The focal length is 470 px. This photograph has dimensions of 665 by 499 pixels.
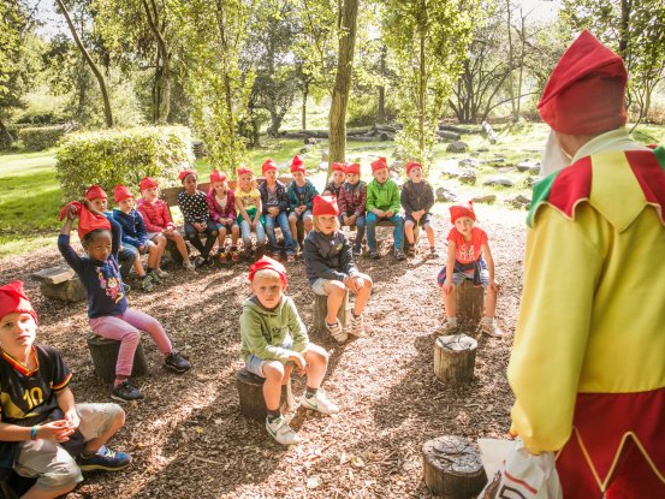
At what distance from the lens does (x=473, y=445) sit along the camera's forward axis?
2835mm

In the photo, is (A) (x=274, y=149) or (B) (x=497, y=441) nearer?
(B) (x=497, y=441)

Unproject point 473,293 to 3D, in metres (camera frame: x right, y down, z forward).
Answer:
(1.50, 0.48, 5.01)

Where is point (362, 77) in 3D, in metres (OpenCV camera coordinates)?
(0.70, -3.96, 10.90)

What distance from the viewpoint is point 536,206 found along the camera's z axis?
1350 mm

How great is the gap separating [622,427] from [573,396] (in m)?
0.21

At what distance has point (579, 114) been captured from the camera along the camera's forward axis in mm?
1423

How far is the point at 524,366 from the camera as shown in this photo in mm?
1324

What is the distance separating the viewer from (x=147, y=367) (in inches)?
176

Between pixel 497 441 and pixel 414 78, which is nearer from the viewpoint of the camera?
pixel 497 441

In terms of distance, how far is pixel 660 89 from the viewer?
36959 mm

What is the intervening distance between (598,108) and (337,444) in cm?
281

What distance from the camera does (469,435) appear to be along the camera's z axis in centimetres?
336

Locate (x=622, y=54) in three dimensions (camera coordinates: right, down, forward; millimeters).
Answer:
(2888, -1941, 4628)

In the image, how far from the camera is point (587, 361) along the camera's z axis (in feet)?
4.45

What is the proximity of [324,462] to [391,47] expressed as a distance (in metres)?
9.41

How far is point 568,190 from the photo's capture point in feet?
4.23

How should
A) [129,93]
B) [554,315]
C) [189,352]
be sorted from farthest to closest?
[129,93] > [189,352] > [554,315]

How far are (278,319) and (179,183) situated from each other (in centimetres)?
766

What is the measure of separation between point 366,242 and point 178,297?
324cm

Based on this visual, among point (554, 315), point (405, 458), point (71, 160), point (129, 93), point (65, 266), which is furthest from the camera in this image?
point (129, 93)

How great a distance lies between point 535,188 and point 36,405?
3.07m

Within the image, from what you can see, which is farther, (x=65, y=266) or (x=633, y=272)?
(x=65, y=266)
